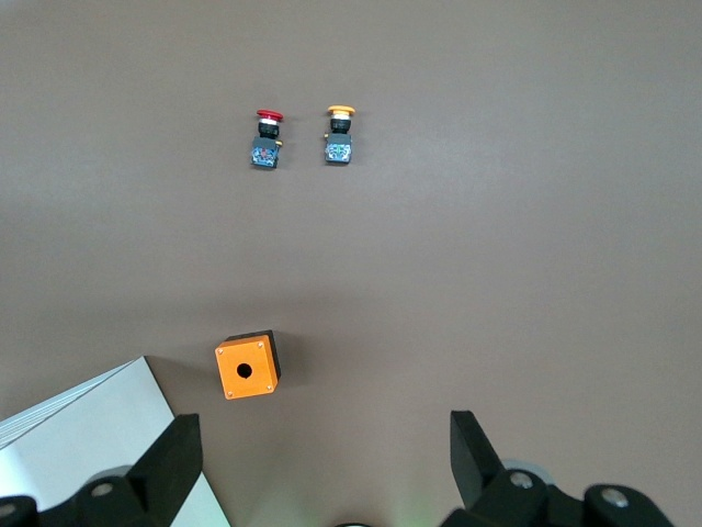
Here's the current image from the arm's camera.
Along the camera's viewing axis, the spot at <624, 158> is 623 millimeters out.
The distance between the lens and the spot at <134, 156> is 636 millimeters.
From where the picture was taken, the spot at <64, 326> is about 667 millimeters away.
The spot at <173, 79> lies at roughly 621 millimeters from the camera.
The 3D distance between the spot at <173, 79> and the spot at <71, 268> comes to 330 millimeters.
